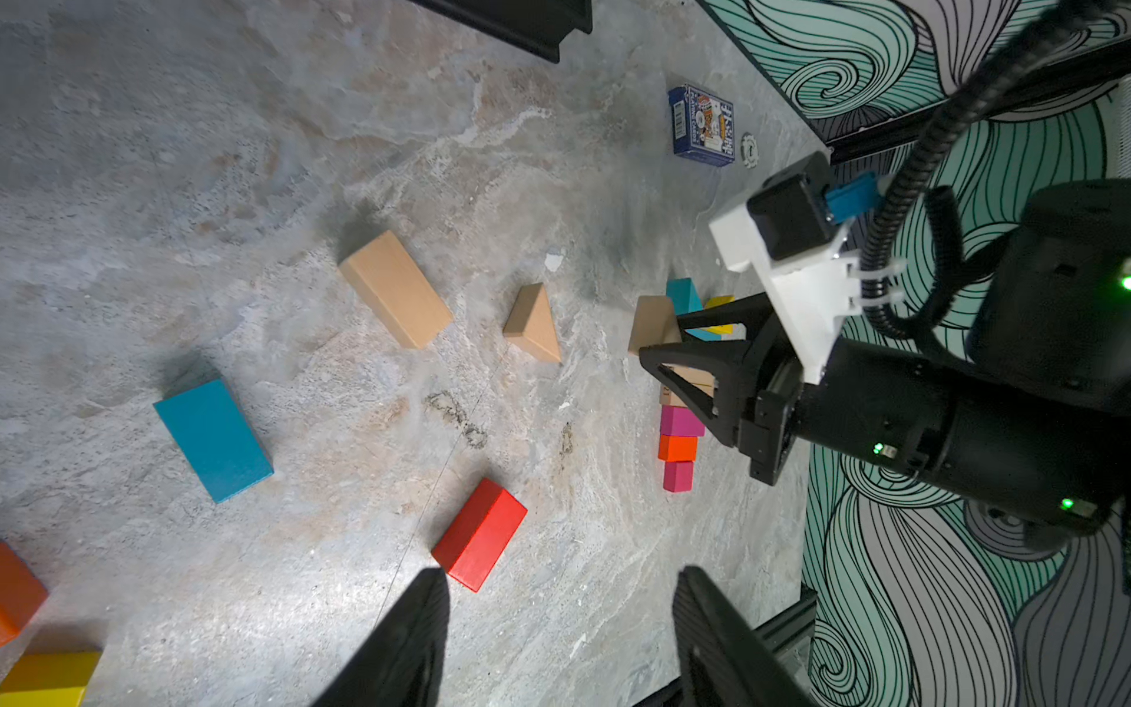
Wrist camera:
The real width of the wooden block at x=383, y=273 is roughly 1.3 in.
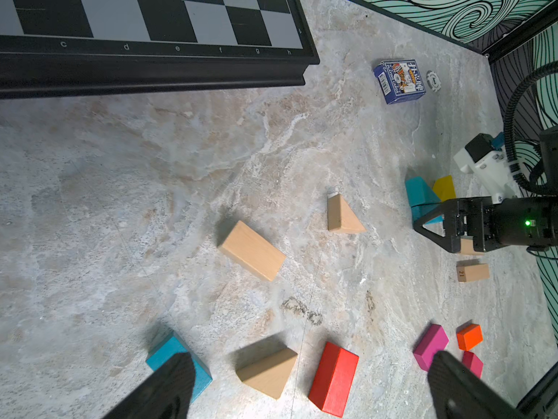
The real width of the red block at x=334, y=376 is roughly 1.5 in.
